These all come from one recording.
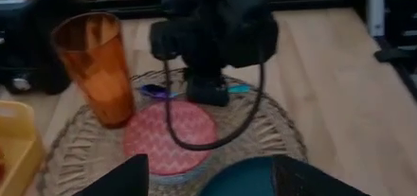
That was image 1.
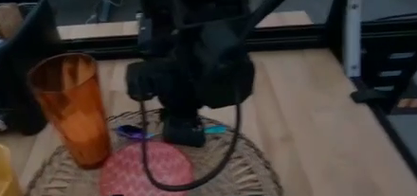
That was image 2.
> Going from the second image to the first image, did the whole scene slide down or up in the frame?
Up.
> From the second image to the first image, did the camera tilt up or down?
Down.
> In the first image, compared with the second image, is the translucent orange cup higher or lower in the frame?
Higher.
